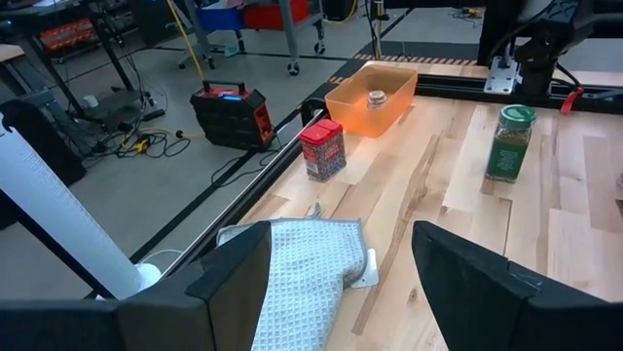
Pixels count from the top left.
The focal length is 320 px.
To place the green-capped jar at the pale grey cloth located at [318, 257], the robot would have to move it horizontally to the left in the image.
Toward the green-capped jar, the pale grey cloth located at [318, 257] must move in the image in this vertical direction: up.
